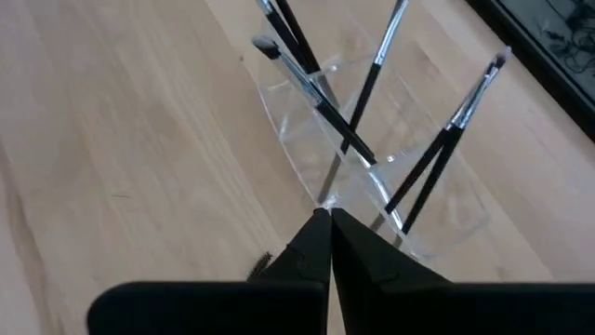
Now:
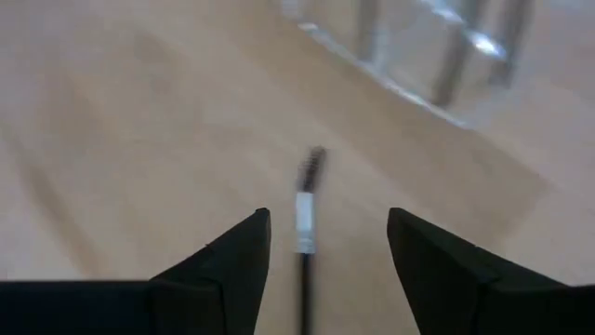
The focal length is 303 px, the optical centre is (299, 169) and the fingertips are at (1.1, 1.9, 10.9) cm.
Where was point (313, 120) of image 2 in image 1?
[271, 231]
